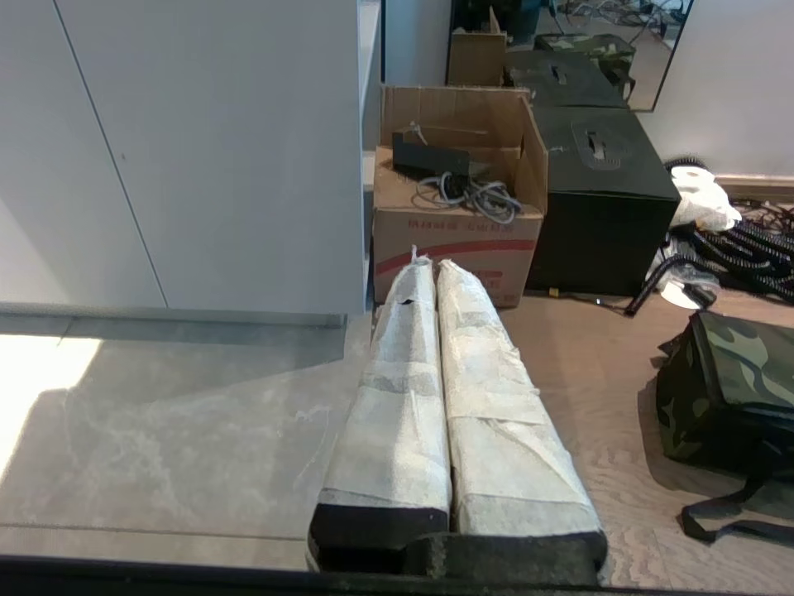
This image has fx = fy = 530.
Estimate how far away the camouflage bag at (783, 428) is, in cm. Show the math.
Real size ≈ 31.7 cm
Opposite edges: (781, 541), (786, 328)
Size in the image = √((786 - 781)² + (541 - 328)²) = 213 px
Depth = focal length × real size / size in the image = 530 × 31.7 / 213 = 78.9 cm
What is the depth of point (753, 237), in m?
1.205
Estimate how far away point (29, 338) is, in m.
1.020
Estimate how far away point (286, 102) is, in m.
0.662
